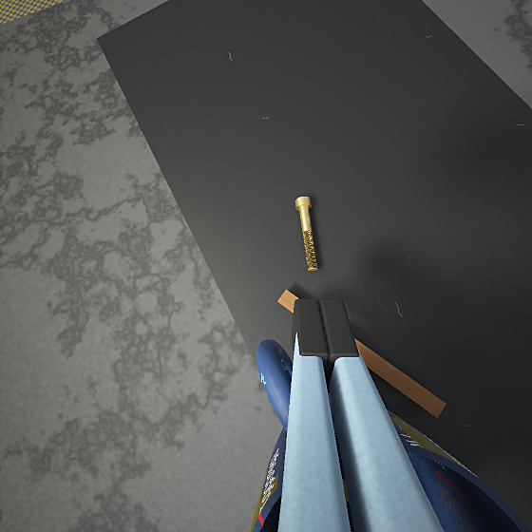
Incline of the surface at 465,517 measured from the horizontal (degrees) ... 87
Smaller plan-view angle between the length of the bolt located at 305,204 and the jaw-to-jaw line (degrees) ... 83
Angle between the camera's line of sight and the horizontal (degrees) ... 76
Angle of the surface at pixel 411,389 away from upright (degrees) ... 89
